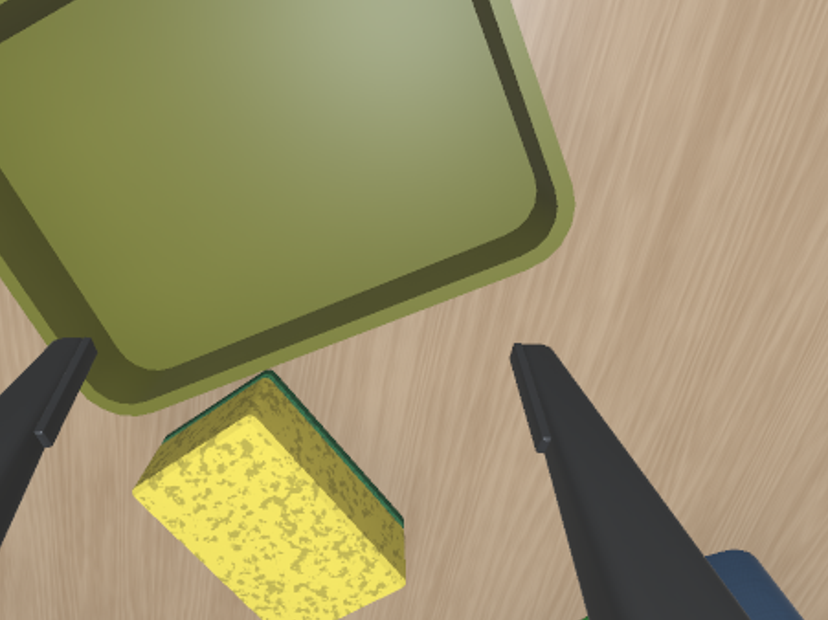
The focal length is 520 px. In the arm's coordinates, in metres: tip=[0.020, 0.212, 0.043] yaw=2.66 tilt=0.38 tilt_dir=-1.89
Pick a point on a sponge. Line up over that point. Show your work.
Sponge: at (276, 509)
Where the gripper would land: (340, 230)
Error right in the picture ≈ -0.022 m
Error up in the picture ≈ -0.106 m
Picture right, in the arm's axes = (cos(yaw), sin(yaw)) = (cos(2.66), sin(2.66)) = (-0.886, 0.463)
Picture up, in the arm's axes = (-sin(yaw), cos(yaw)) = (-0.463, -0.886)
Move = error right * picture right + error up * picture up = -0.022 * (-0.886, 0.463) + (-0.106) * (-0.463, -0.886) = (0.069, 0.084) m
Goal = tip + move = (0.020, 0.212) + (0.069, 0.084) = (0.089, 0.296) m
Distance to move = sqrt(0.069^2 + 0.084^2) = 0.109 m
Lined up before moving (within 0.02 m)? 0.109 >= 0.02, so no
